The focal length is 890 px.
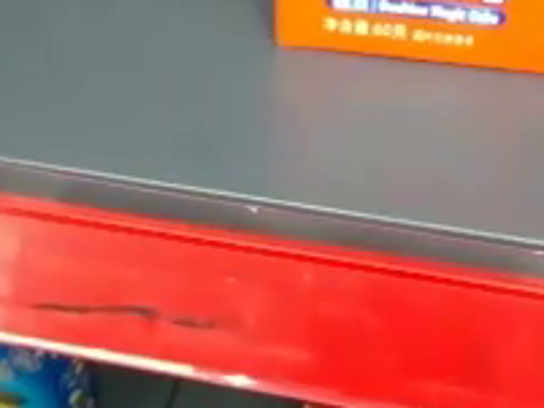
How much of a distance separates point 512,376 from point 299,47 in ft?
0.379

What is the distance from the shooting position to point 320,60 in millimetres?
267

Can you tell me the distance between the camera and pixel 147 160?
0.234 metres

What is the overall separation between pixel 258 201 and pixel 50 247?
0.183ft

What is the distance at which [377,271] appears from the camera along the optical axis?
21.5cm

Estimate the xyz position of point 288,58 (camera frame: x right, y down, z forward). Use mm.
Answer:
(4, -44, 267)

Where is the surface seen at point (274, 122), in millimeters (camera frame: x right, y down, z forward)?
(0, -23, 246)

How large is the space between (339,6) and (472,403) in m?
0.117

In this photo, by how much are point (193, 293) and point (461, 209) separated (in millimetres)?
71

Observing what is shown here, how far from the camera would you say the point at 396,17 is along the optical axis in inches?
10.13

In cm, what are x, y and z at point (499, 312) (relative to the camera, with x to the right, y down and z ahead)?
(5.4, 2.6, 21.3)

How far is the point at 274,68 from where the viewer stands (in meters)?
0.263

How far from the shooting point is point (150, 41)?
27.1cm

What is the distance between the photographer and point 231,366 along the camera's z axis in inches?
9.12

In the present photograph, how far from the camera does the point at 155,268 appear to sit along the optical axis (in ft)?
0.740

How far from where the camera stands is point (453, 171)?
0.234m

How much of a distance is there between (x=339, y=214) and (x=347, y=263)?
0.013 meters

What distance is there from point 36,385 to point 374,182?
41.0cm
